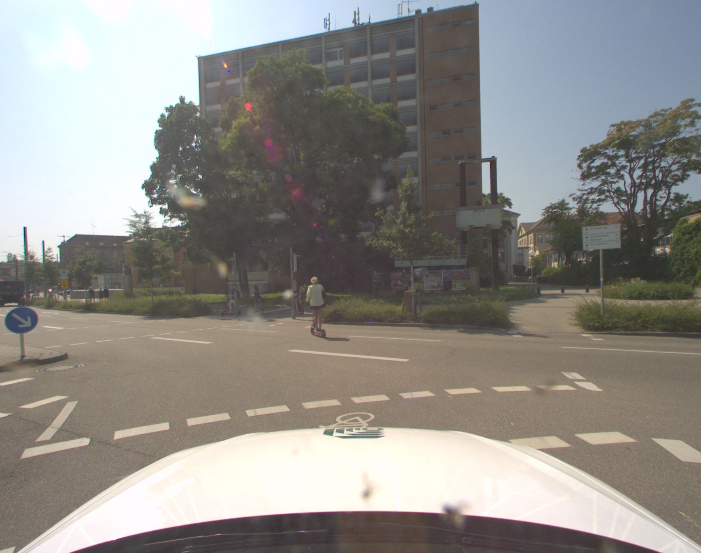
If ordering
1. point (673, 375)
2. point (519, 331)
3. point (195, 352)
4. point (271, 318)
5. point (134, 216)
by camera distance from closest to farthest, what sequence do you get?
point (673, 375)
point (195, 352)
point (519, 331)
point (271, 318)
point (134, 216)

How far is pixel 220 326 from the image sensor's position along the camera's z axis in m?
16.1

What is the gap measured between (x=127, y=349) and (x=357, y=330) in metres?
7.11

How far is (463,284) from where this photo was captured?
23508 millimetres

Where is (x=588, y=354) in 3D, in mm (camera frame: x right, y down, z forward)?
(5172, 1690, 7996)

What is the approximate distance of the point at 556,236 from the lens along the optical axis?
48076 millimetres

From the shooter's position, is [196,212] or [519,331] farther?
[196,212]

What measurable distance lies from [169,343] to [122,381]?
4695 millimetres

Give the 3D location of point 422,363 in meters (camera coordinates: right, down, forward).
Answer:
(1.39, 1.70, 7.21)

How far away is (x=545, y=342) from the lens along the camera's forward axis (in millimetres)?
9850

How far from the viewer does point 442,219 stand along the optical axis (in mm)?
51319

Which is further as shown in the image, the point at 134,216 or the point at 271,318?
the point at 134,216

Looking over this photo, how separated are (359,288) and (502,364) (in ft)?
97.9

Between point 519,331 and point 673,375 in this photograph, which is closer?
point 673,375

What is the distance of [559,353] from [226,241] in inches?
890

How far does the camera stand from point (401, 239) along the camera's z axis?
47.8 ft

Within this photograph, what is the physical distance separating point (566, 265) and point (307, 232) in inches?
1401

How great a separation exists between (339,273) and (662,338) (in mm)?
25689

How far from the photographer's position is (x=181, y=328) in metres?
15.3

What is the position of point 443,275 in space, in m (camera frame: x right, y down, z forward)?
(5.92, -0.06, 23.70)

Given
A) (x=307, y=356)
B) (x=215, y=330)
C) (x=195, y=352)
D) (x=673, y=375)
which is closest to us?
(x=673, y=375)

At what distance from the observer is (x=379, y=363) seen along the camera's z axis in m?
7.40

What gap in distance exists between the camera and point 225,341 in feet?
36.7
